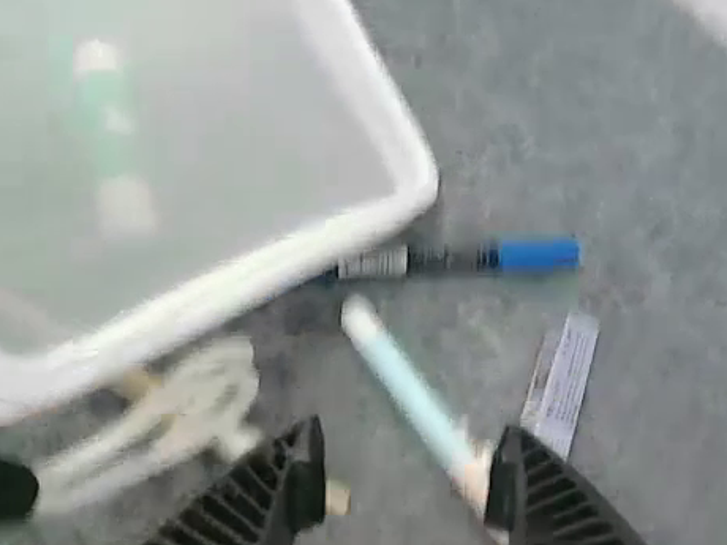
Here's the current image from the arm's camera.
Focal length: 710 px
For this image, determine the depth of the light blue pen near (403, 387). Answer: 26.5cm.
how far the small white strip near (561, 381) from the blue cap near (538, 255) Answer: 5.5cm.
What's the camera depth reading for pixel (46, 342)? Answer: 24.6cm.
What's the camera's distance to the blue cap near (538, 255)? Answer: 30.2cm.
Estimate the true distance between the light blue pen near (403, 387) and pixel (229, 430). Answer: 6.5cm.
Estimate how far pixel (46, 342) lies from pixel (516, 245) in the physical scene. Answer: 18.4cm.
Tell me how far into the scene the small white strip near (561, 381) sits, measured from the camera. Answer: 28.5cm.
